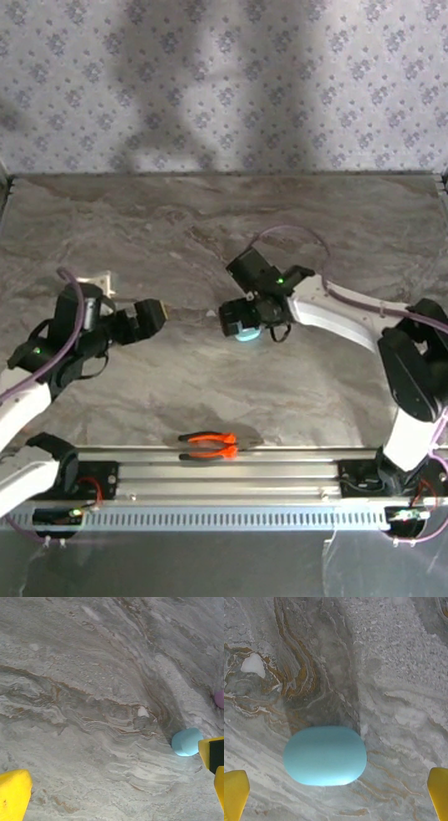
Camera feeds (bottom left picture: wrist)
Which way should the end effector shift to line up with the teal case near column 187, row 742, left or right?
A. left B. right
B
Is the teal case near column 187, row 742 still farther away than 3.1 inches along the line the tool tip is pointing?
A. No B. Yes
B
